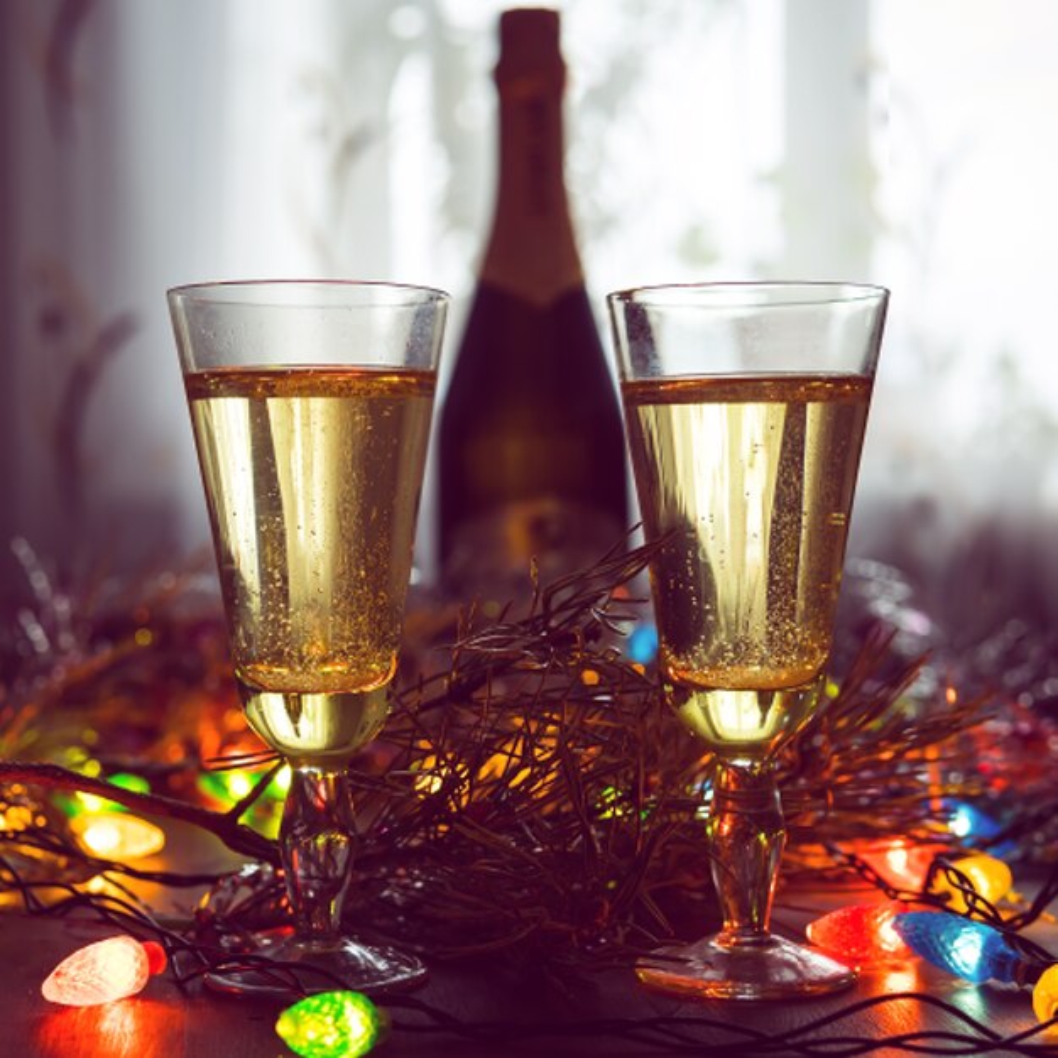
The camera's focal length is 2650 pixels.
(1) How about the bottle foil cap located at 529,46, does it exceed 70 millimetres across?
Solution: no
(2) Please work out how wide the bottle neck located at 531,195 is. Write numbers in words.
Solution: thirty-one millimetres
(3) Between the bottle foil cap located at 529,46 and the glass foot base located at 332,964, what's closest to the camera?
Solution: the glass foot base
(4) Which of the champagne glass located at 746,567 and the bottle neck located at 531,195 is the physically bigger object?
Solution: the champagne glass
(5) Determine the length of the glass foot base located at 332,964. Write numbers in words.
Solution: fifty-three millimetres
(6) How much distance lies between the bottle neck located at 531,195 and the bottle foil cap located at 529,46, point to point? Write numbers in words.
Solution: eighty-nine millimetres
